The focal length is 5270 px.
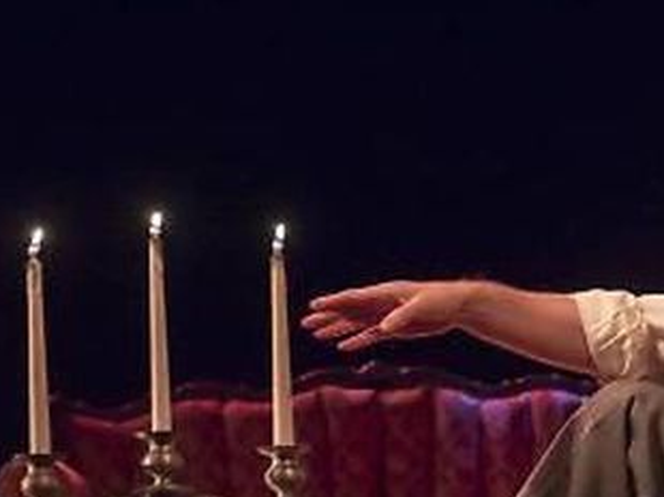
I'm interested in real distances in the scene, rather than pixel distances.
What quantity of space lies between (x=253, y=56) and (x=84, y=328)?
970 mm

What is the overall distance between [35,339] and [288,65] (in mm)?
10154

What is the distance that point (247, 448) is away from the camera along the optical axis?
49.6 ft

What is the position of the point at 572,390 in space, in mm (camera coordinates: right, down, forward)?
(707, 418, 15448)

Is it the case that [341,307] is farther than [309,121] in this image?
No

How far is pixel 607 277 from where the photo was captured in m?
15.9

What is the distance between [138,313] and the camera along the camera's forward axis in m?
15.7

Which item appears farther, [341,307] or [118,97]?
[118,97]

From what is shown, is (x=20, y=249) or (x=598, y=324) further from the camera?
(x=20, y=249)

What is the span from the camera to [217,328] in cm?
1583

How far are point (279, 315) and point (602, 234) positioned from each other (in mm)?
10478

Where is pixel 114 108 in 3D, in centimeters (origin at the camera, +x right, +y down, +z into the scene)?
(-63, -41, 1533)

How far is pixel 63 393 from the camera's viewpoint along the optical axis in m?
15.7

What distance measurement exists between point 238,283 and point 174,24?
85 cm

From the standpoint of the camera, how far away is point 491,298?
690 centimetres

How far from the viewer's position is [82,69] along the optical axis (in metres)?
15.3

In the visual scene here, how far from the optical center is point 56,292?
1565 cm

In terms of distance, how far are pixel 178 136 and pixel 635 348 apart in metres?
8.33

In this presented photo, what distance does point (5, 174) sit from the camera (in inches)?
597

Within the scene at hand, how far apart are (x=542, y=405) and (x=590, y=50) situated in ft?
4.02

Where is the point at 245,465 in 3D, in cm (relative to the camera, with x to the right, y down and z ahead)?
(-25, 62, 1507)
